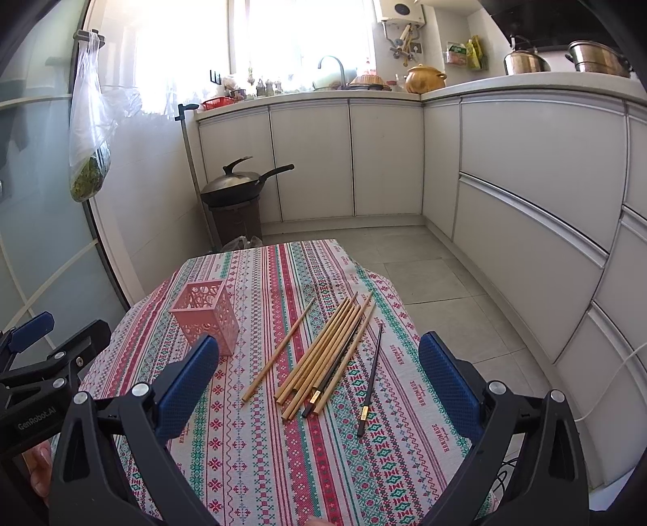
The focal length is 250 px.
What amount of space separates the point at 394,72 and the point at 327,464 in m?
2.077

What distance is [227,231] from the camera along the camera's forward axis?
1.132 metres

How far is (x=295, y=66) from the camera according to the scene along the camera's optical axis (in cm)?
139.2

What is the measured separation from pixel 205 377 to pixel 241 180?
1.060 m

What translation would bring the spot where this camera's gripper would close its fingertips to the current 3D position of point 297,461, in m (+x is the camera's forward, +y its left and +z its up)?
(0.087, 0.025, -0.181)

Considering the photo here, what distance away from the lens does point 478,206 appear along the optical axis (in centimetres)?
78.0

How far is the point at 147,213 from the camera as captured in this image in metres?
0.742

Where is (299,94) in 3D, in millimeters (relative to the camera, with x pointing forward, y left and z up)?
(1032, 97, 865)

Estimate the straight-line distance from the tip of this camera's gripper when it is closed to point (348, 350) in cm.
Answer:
24.6

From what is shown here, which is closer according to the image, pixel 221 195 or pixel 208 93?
pixel 221 195

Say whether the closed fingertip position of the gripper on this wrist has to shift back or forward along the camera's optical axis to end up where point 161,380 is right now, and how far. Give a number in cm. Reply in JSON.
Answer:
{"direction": "back", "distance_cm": 5.9}

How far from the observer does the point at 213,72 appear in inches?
45.69

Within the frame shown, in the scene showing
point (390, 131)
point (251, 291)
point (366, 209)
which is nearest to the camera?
point (251, 291)

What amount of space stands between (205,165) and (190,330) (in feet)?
3.875

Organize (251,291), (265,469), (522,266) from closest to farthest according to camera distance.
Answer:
(265,469) → (251,291) → (522,266)

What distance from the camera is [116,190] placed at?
55.9 centimetres

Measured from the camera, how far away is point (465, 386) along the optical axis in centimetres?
6.9

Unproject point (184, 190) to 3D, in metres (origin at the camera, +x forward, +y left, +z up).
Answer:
(1.014, 0.637, 0.363)

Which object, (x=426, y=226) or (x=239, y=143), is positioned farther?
(x=426, y=226)

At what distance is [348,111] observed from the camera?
108.6 cm

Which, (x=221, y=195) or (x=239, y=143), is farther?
(x=239, y=143)

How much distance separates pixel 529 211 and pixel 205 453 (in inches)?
34.56

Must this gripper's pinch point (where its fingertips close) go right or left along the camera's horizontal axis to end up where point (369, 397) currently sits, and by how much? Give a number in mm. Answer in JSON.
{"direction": "right", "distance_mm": 63}

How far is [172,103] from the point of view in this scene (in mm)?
812

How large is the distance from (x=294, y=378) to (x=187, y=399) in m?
0.263

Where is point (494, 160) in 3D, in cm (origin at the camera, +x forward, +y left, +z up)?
(62.3, -58.4, 35.5)

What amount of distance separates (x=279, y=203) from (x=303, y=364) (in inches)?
44.72
